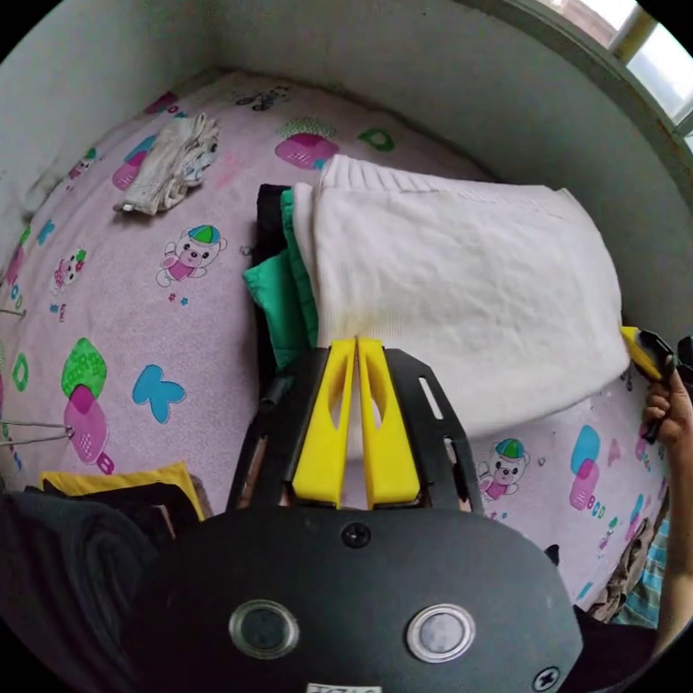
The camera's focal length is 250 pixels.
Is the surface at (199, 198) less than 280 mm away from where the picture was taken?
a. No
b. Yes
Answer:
a
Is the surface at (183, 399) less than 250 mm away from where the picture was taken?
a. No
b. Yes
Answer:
a
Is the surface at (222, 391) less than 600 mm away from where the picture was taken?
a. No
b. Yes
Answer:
b
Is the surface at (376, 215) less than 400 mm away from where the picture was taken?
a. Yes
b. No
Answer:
a
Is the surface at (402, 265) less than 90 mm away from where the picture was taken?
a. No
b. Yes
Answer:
a
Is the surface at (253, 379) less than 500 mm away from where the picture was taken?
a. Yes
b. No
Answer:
a
